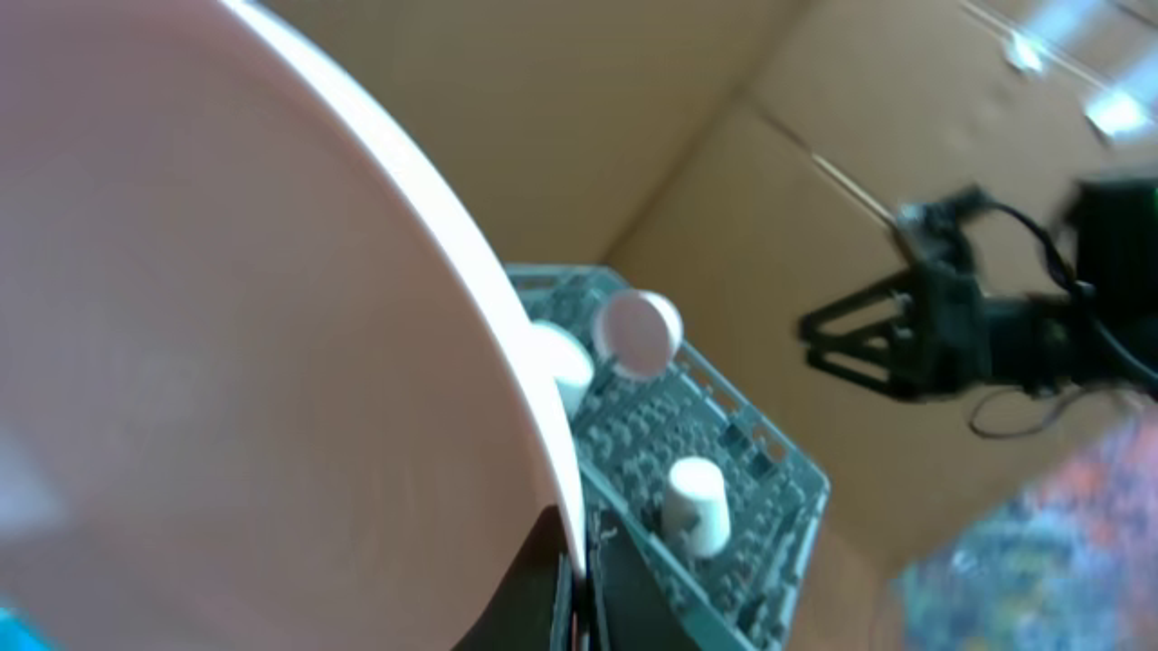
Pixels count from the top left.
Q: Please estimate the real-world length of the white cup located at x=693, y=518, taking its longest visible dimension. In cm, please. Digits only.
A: 10.5
